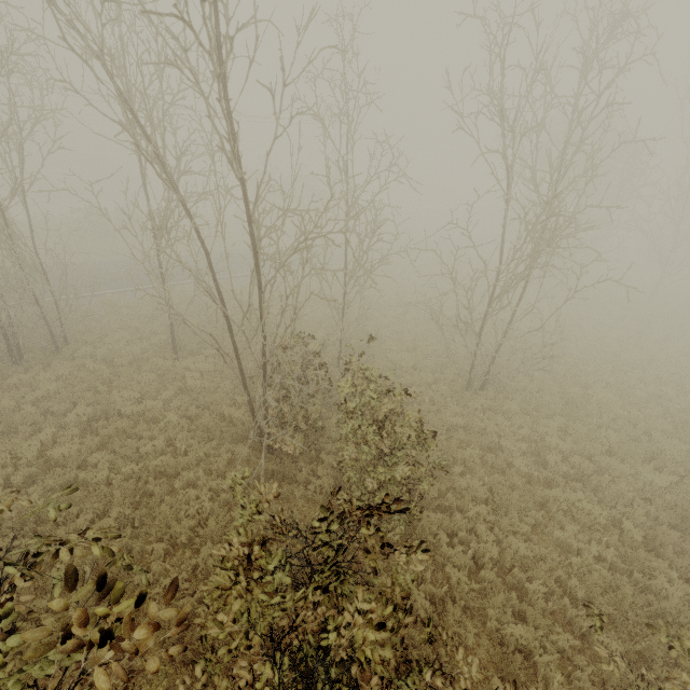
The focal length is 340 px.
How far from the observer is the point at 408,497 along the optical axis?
636cm

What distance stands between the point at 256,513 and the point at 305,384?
19.4ft

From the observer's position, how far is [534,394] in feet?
42.3

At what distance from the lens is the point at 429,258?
31781 mm

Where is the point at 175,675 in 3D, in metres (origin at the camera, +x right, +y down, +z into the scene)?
(-2.62, 5.10, 5.32)

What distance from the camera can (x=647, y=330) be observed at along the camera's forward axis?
763 inches

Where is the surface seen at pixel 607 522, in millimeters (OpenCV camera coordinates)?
(5871, 3966, 7715)

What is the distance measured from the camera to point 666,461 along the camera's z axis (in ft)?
32.5

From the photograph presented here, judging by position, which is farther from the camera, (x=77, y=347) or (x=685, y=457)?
(x=77, y=347)

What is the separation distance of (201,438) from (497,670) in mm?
7974

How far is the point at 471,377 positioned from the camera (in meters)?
12.2

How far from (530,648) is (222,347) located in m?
8.46

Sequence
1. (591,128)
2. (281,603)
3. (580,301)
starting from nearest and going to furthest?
(281,603) < (580,301) < (591,128)

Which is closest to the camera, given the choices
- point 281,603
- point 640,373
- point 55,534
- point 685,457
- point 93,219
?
point 281,603

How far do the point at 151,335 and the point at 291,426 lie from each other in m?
9.69

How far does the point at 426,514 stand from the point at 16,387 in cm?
1329

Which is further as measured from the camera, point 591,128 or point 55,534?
point 591,128

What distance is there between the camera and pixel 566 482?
9.40m

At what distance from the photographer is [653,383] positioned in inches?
547

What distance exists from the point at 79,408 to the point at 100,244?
24.3 metres

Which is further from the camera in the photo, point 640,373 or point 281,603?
point 640,373

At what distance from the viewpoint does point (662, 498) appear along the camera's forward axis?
9.05 m
